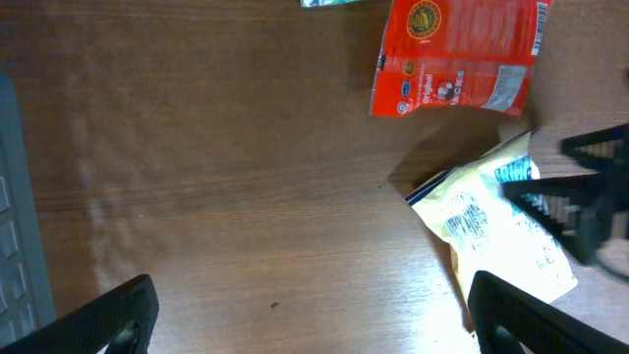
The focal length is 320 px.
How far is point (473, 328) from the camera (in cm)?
38.4
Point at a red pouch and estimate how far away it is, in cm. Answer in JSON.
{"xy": [459, 50], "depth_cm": 26.6}
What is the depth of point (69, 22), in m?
0.266
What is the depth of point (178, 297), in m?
0.332
